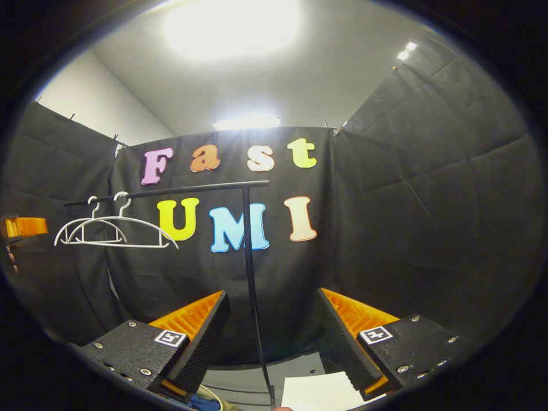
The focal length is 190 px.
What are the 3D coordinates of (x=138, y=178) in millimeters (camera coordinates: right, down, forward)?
(-1055, -249, 1137)

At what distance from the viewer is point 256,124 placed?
290.8 cm

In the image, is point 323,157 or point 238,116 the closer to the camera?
point 323,157

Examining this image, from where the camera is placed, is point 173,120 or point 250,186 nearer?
point 250,186

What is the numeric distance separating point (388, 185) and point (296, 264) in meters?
0.684

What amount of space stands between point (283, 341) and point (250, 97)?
10.574ft

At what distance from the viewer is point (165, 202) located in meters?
1.109

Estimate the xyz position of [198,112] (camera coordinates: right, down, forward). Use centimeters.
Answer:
(-126.0, -177.4, 252.0)

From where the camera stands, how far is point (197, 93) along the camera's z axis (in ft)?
6.658

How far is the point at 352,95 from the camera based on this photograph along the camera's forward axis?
7.179ft

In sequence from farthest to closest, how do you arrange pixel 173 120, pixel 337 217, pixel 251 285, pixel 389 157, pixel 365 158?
pixel 173 120
pixel 337 217
pixel 365 158
pixel 389 157
pixel 251 285

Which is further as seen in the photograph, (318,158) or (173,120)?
(173,120)

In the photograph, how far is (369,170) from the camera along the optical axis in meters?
0.829

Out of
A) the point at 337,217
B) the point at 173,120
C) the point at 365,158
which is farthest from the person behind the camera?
the point at 173,120

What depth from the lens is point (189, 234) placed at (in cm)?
104.3

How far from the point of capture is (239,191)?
1129mm

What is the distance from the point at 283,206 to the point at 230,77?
216.5cm

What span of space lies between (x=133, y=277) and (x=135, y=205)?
23.77 inches

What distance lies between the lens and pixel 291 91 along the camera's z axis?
2207 millimetres

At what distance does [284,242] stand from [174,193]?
73.2 cm

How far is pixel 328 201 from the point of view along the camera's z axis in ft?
3.653

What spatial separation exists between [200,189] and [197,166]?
2.816ft

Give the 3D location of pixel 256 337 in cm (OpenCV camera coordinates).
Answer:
(-4.9, 42.8, 39.3)
